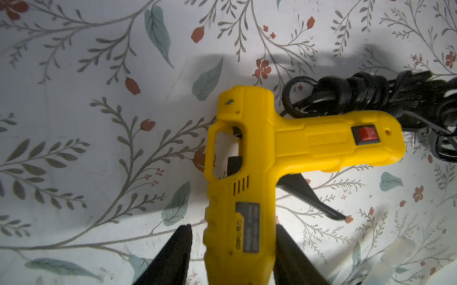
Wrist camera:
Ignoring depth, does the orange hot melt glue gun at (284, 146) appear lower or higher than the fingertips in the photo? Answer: higher
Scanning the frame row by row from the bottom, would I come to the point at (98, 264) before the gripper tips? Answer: yes
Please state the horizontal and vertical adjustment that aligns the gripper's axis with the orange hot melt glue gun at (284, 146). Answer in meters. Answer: right 0.032 m, up 0.045 m
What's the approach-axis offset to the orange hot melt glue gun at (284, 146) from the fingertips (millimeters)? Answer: approximately 17 mm
